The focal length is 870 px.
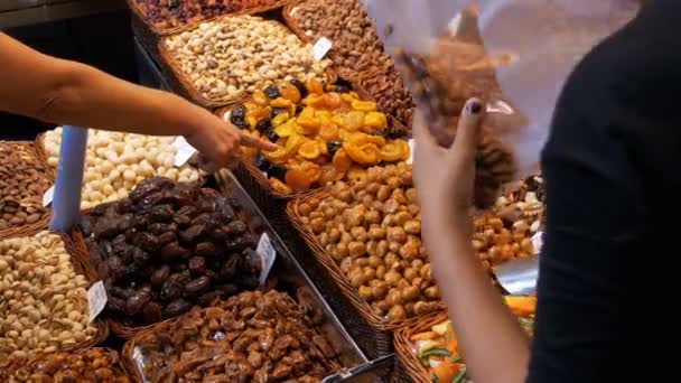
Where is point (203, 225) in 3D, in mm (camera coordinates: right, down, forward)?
(-426, 106, 2688)

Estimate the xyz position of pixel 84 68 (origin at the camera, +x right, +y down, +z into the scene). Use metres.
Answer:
(-0.59, -0.28, 2.00)

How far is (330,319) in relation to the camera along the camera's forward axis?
249 cm

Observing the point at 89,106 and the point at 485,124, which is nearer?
the point at 485,124

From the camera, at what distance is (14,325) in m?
2.44

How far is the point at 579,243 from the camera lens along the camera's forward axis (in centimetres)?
77

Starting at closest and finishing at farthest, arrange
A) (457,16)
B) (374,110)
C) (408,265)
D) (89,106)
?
(457,16) < (89,106) < (408,265) < (374,110)

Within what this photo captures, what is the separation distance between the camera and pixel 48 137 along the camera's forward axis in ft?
11.4

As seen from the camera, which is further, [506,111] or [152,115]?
[152,115]

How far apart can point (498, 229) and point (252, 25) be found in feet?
6.25

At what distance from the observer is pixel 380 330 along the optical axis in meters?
2.26

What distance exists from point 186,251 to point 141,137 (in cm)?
93

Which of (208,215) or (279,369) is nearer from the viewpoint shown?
(279,369)

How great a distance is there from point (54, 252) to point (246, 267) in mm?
619

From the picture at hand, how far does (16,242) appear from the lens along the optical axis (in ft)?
8.91

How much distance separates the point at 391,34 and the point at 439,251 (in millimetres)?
431

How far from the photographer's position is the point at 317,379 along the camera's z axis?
227 cm

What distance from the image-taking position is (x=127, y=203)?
2840 millimetres

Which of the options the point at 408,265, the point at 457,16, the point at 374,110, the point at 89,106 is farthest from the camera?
the point at 374,110

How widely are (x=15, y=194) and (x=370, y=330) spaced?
4.78 ft

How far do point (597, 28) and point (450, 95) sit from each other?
1.14ft

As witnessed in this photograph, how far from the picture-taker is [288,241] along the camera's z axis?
2.82m

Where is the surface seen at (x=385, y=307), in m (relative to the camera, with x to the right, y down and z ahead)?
(0.12, 0.31, 2.33)
